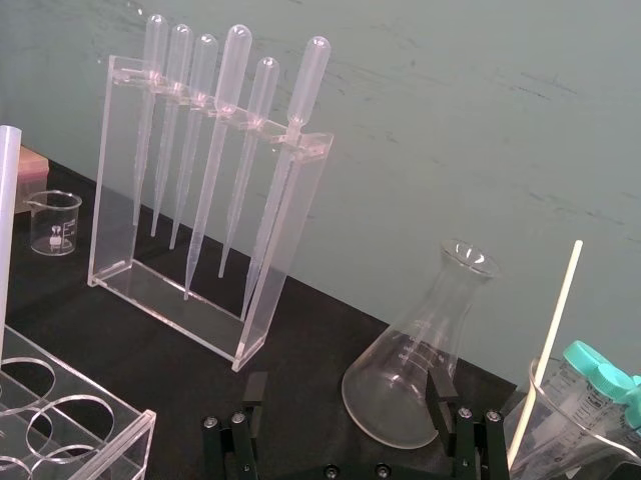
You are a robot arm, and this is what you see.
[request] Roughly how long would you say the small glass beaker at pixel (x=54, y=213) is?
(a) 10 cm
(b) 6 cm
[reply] b
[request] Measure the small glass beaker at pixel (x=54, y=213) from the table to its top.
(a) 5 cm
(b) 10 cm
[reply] a
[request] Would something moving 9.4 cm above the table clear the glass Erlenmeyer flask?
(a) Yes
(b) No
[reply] b
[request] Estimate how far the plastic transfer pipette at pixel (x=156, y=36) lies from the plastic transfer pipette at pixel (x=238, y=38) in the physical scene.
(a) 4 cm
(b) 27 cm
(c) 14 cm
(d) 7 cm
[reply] d
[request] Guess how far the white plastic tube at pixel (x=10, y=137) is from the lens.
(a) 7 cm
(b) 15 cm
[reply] b
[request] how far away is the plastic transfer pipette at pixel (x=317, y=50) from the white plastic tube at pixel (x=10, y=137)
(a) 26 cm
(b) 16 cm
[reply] b
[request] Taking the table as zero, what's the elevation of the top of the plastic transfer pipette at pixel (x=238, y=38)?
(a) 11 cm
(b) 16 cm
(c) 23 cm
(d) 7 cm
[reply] c
